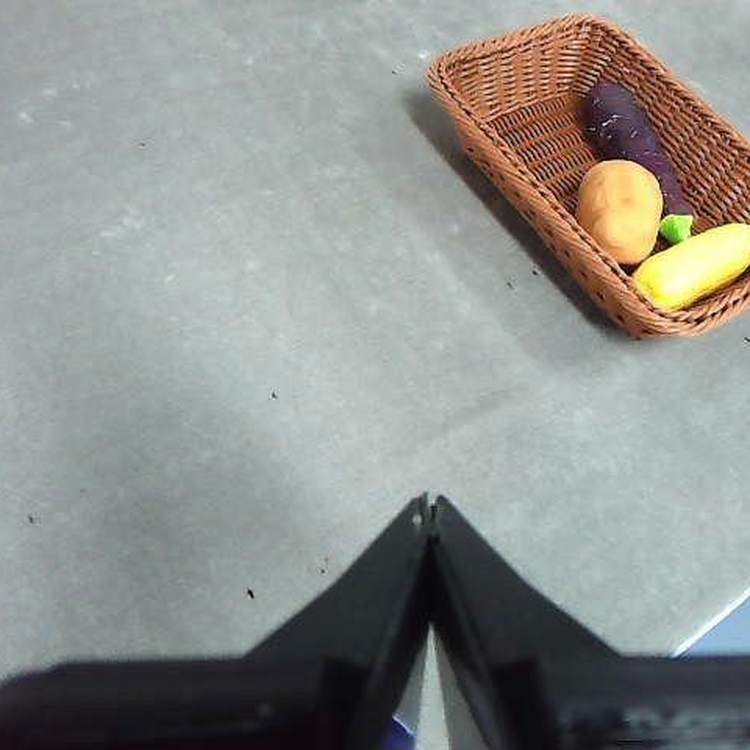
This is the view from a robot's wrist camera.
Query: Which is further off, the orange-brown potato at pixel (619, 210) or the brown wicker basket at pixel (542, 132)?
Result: brown wicker basket
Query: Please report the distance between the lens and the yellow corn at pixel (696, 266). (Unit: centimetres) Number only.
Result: 47.9
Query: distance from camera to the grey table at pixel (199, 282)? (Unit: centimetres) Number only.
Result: 47.8
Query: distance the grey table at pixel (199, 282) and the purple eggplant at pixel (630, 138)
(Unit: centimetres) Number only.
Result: 34.0
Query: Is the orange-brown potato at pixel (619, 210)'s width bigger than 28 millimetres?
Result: Yes
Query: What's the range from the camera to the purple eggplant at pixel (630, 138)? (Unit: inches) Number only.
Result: 21.6
